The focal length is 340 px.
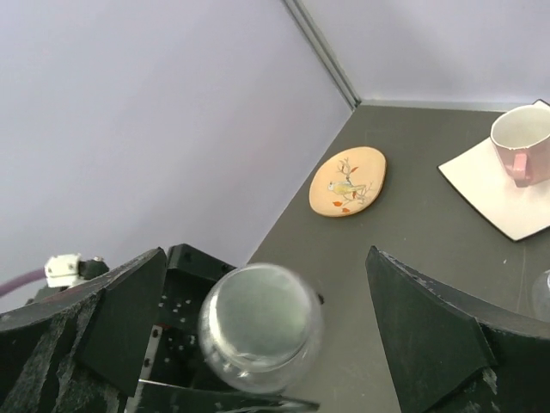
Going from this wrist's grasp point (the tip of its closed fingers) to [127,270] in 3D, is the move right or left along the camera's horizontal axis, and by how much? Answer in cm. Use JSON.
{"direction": "left", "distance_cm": 4.6}

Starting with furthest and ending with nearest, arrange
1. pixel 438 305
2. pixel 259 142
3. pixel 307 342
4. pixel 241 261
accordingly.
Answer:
pixel 241 261, pixel 259 142, pixel 307 342, pixel 438 305

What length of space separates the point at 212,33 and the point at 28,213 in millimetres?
521

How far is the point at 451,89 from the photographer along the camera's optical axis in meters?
0.76

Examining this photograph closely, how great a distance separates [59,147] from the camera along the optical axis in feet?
2.06

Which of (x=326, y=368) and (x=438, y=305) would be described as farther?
(x=326, y=368)

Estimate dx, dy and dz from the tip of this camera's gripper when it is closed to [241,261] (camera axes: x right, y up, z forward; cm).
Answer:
(-8.8, -12.3, 78.6)

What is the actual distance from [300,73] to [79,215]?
0.63 metres

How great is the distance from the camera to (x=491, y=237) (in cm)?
55.3

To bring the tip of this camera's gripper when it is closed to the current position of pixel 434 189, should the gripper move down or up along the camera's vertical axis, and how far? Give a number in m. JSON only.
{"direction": "up", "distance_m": 0.059}

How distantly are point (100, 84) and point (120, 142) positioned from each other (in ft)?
0.37

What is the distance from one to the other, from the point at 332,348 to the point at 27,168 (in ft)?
2.13

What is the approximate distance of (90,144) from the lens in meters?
0.65

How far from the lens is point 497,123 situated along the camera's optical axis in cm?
52.7

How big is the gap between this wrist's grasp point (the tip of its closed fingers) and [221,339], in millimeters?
53

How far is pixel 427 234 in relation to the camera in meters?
0.63

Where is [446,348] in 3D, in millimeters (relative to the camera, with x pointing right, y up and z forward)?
(42, -34, 82)

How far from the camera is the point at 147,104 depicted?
693 millimetres

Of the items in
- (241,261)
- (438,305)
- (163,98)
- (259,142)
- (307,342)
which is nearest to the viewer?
(438,305)

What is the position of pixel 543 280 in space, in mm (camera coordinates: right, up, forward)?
(386, -101, 478)

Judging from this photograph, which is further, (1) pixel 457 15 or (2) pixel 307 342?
(1) pixel 457 15

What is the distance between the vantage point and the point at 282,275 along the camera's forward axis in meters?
0.18

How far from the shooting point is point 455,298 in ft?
0.30

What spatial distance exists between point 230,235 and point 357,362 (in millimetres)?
451

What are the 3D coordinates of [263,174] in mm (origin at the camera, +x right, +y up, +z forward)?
(-31, 93, 899)

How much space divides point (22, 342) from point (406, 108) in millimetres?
908

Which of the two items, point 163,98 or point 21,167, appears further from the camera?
point 163,98
